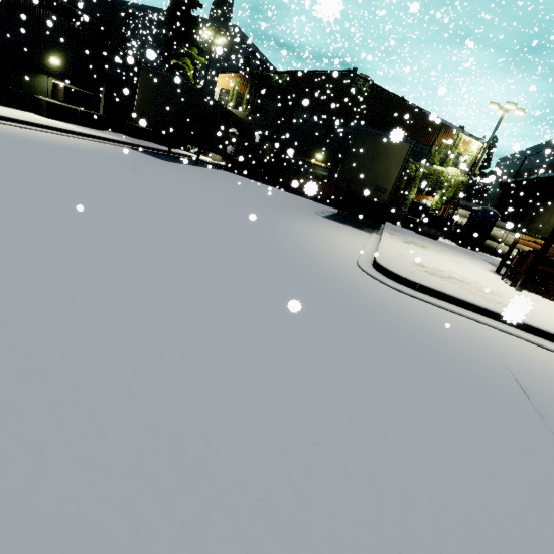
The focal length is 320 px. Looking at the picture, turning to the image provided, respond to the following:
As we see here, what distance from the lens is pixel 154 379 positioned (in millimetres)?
2429

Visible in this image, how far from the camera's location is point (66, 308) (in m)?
2.93

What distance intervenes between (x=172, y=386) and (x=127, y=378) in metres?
0.34

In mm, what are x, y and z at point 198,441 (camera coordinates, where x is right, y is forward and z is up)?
(-508, 2030, -1076)

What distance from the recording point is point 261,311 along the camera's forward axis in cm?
412

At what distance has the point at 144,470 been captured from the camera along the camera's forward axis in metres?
1.75

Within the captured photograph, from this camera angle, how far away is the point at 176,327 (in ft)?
10.4

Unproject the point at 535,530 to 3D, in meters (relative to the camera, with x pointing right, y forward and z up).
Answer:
(1.81, 2.22, -1.78)

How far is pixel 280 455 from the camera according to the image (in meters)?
2.12

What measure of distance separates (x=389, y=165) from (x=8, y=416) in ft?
51.0

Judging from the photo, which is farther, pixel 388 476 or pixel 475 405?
pixel 475 405

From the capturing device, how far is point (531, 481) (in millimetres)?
2674

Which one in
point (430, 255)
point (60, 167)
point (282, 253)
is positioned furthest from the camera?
point (430, 255)

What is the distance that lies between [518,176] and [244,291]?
44.9 metres

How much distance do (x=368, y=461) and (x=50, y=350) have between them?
2.52 metres

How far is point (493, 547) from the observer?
199 centimetres

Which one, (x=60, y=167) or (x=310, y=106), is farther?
(x=310, y=106)

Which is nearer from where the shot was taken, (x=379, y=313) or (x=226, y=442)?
(x=226, y=442)

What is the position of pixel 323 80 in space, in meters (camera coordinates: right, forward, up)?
(4.01, 28.85, 16.88)

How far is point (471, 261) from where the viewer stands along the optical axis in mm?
14996

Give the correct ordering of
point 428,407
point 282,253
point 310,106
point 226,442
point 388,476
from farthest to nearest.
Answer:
point 310,106, point 282,253, point 428,407, point 388,476, point 226,442

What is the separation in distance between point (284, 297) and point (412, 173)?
27240 mm

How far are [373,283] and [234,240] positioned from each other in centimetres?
318
